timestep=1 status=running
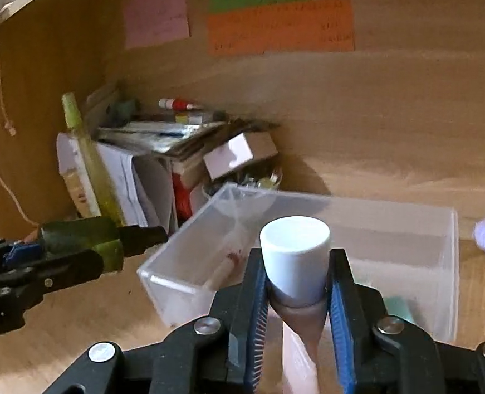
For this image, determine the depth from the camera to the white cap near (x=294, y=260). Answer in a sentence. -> The distance from the camera to the white cap near (x=294, y=260) comes out to 101mm.
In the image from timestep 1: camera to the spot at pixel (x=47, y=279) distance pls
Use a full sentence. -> Along the camera's viewing axis, the spot at pixel (x=47, y=279) is 164mm out.
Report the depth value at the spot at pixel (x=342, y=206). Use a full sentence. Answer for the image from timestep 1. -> From where the picture was taken, the spot at pixel (x=342, y=206) is about 341mm away.
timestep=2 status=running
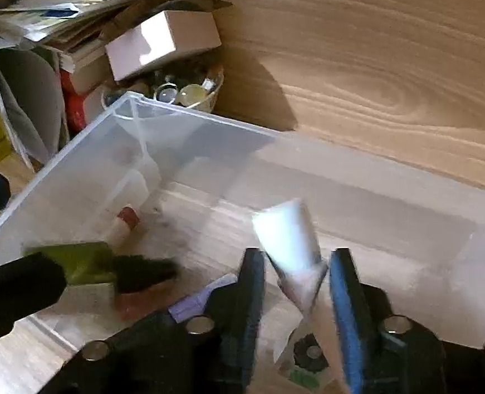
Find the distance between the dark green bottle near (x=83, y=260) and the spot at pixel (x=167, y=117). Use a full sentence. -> The real-world distance between the dark green bottle near (x=83, y=260) and the spot at pixel (x=167, y=117) is approximately 109mm.
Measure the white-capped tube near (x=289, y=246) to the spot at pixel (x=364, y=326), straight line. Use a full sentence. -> The segment joining the white-capped tube near (x=289, y=246) and the spot at pixel (x=364, y=326) has a length of 53mm.
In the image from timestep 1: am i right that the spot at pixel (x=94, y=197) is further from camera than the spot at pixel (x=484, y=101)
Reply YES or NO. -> YES
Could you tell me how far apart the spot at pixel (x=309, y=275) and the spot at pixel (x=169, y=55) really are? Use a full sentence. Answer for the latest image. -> Measured point to point, the spot at pixel (x=309, y=275) and the spot at pixel (x=169, y=55) are 193mm apart.
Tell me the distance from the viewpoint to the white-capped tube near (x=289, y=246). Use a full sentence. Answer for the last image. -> The white-capped tube near (x=289, y=246) lies at roughly 126mm from the camera.
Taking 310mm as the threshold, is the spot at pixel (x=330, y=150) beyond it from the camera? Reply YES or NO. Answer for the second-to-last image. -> YES
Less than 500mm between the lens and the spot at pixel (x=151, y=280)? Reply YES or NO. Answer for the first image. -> YES
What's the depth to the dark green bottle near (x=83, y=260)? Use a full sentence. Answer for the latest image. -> From where the picture was taken, the dark green bottle near (x=83, y=260) is about 166mm away.
